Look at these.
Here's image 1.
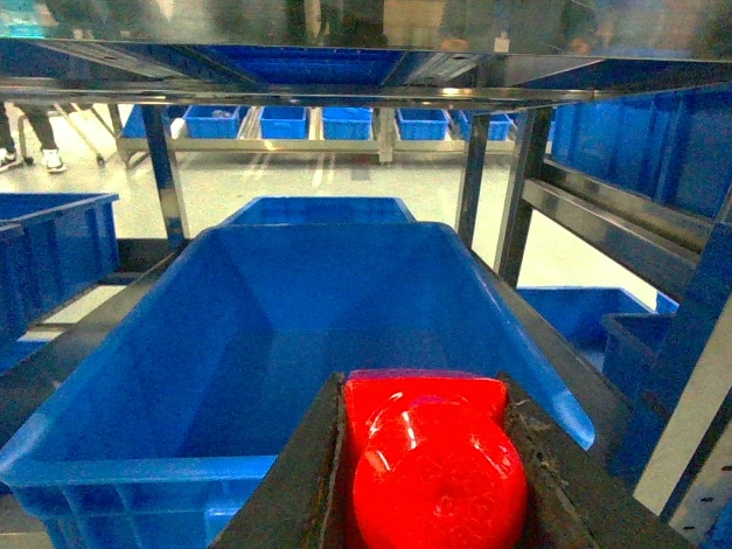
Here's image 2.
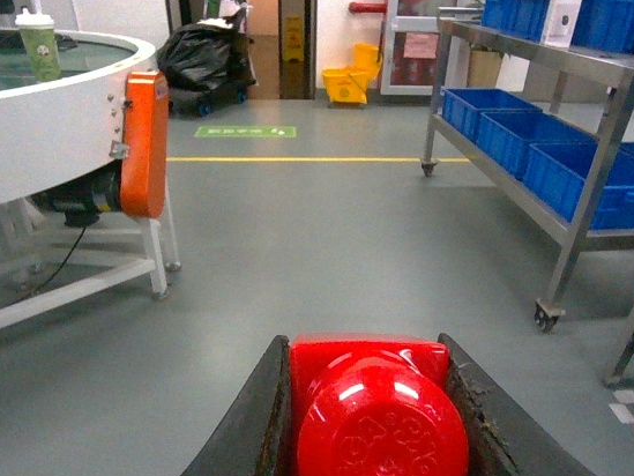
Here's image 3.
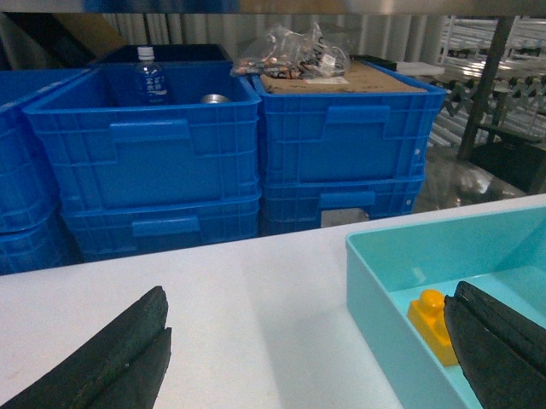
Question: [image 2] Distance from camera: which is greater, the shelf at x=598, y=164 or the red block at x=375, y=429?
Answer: shelf

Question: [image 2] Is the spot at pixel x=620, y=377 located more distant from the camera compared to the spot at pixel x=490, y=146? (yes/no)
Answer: no

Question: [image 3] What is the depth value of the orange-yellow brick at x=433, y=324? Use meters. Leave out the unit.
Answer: 0.344

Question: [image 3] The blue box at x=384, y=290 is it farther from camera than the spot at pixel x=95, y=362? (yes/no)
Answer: yes

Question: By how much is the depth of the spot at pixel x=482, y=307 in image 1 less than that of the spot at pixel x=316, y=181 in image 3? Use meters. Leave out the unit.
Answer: 0.187

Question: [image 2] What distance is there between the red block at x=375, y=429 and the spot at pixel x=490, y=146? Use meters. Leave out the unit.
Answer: 2.256

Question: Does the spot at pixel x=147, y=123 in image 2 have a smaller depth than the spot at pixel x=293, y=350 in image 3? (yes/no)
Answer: no

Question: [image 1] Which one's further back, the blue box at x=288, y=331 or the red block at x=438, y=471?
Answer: blue box

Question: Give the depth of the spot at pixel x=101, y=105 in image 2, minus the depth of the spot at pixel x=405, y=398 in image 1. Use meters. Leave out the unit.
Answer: 1.216

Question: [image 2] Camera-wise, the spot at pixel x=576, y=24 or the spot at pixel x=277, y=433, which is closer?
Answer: spot at pixel x=277, y=433

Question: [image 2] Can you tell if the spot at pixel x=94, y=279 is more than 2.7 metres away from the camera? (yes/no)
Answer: no

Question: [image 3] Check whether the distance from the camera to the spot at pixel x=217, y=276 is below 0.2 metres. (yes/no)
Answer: no

